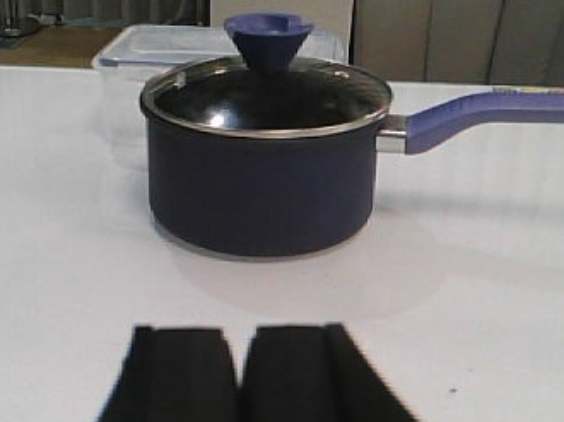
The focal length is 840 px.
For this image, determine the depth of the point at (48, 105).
31.7 in.
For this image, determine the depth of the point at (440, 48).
62.7 in.
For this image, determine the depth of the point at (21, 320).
18.6 in.
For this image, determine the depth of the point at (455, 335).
19.0 in.
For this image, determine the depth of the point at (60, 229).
22.6 in.
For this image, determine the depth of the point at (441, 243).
23.0 in.
